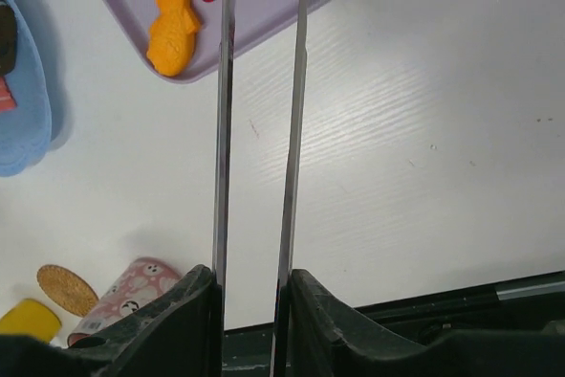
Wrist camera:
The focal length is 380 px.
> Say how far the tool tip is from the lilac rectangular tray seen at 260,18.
roughly 18.8 cm
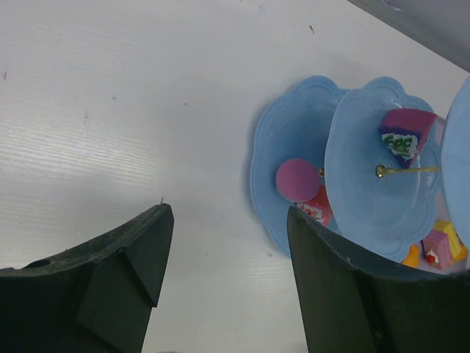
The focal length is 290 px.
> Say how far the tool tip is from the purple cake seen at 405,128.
roughly 24.7 cm
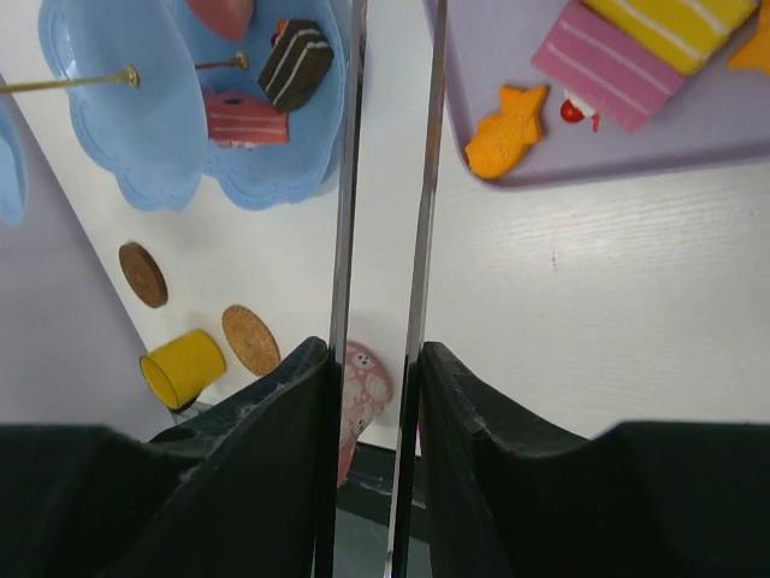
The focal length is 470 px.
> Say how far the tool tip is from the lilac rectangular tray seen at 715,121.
roughly 21.1 cm
